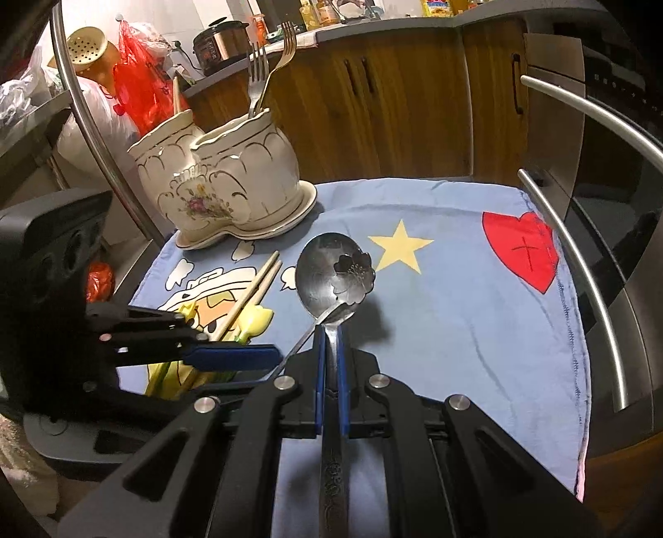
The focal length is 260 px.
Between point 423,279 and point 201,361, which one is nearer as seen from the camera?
point 201,361

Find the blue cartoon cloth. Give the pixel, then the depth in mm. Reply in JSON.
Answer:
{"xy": [456, 331], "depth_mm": 135}

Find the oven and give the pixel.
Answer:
[601,206]

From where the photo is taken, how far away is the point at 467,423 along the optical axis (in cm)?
5.5

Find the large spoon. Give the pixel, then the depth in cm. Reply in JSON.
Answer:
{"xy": [319, 272], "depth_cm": 14.1}

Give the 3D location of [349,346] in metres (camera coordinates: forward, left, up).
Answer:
(0.102, -0.009, -0.031)

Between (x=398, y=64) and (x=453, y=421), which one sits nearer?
(x=453, y=421)

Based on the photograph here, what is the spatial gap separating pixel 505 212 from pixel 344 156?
946mm

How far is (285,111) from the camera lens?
89.2cm

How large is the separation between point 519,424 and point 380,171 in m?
1.098

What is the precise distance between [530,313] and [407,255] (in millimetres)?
101

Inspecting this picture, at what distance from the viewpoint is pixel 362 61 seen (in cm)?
68.6

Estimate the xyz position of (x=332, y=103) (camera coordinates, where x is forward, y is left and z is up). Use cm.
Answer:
(84.1, -1.5, 65.9)

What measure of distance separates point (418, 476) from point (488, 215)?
0.692 feet

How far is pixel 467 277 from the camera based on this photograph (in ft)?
0.520

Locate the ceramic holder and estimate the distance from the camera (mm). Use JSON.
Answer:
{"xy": [232, 177], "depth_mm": 186}

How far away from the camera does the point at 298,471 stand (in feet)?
0.344

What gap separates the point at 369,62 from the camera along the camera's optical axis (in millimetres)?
684

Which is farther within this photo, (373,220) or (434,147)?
(434,147)

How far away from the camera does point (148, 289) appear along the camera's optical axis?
258 millimetres

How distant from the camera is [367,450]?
10.5 cm
